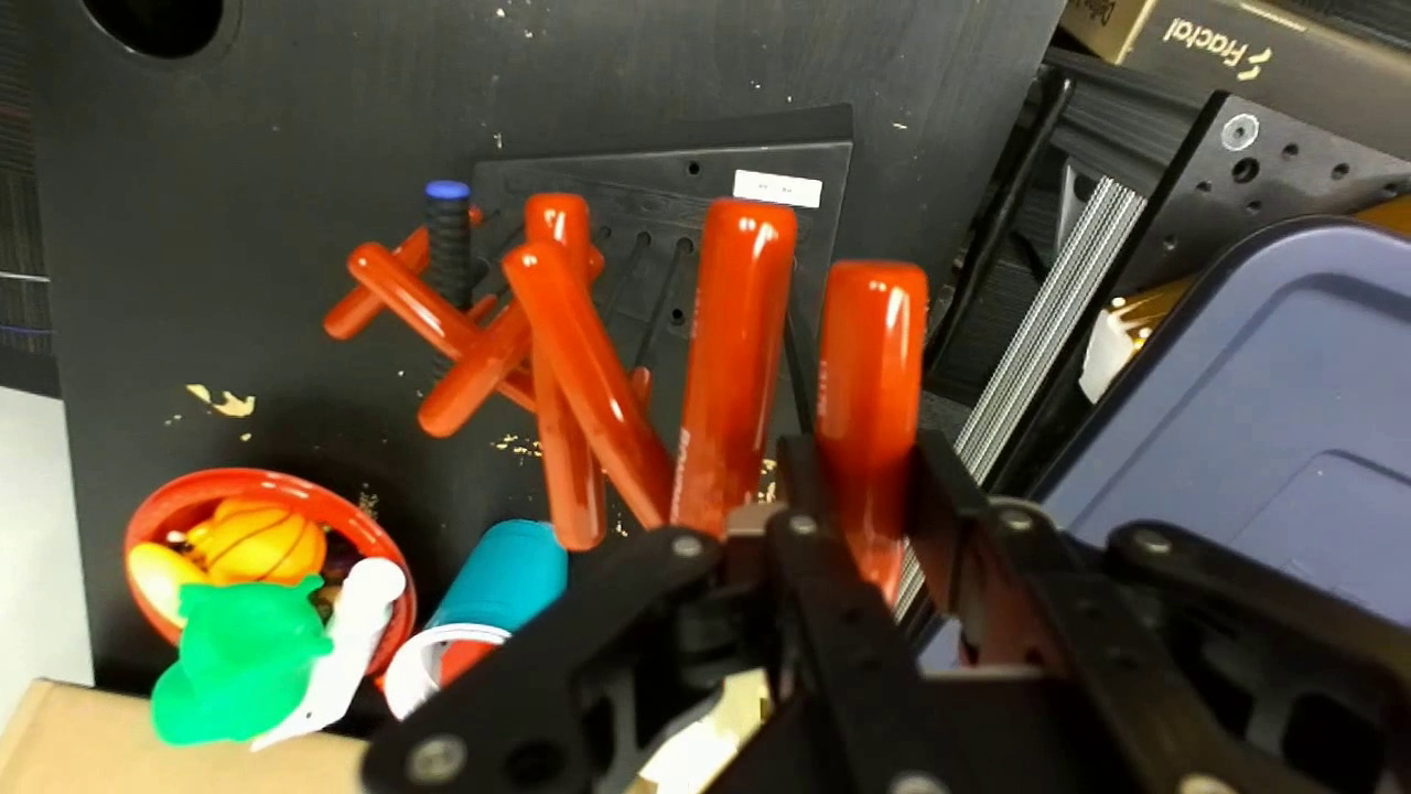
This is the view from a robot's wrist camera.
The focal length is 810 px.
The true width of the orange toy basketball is 1.8in.
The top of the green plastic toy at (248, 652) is 5.6in above the tabletop.
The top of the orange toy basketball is 3.5in above the tabletop.
